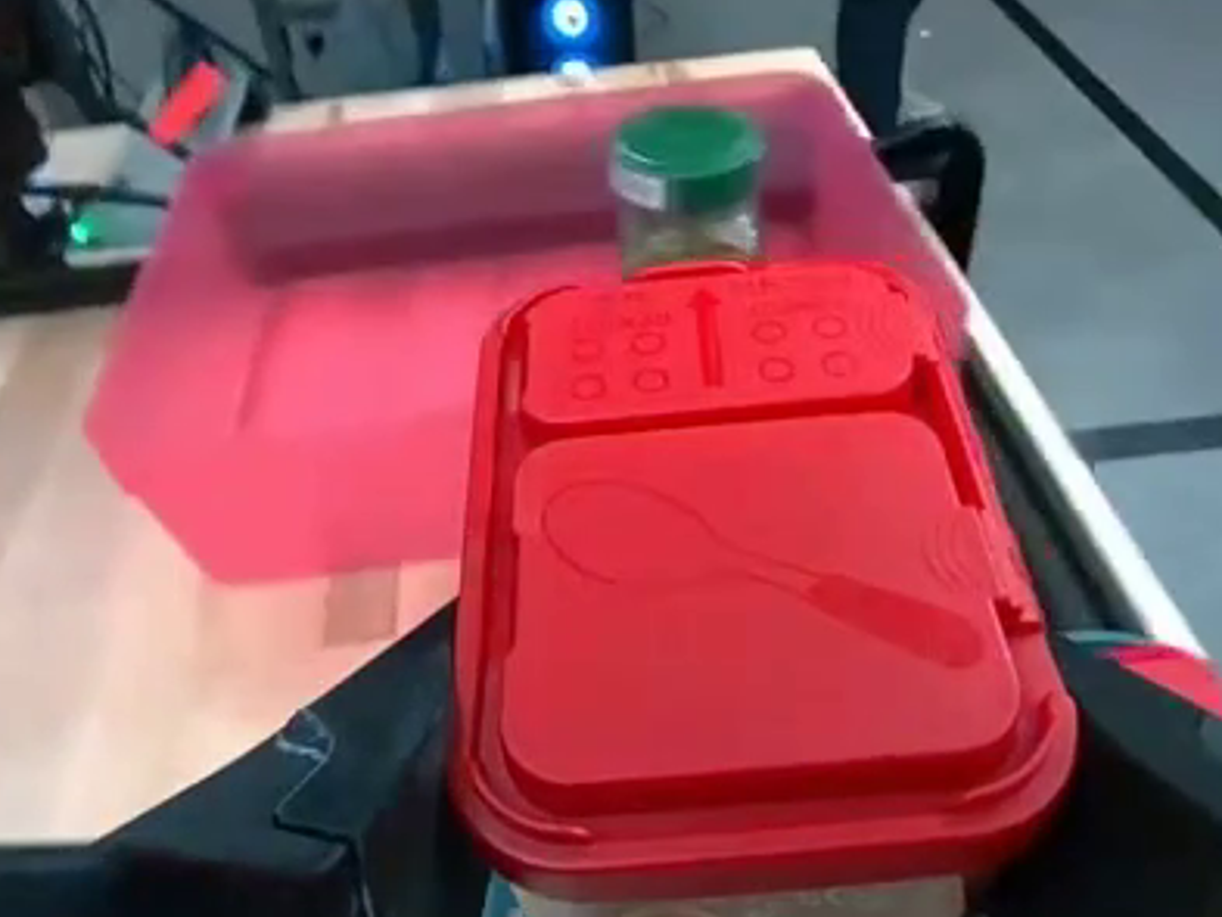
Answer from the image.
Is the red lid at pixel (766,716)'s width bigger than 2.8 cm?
Yes.
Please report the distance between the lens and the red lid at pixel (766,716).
7 cm.
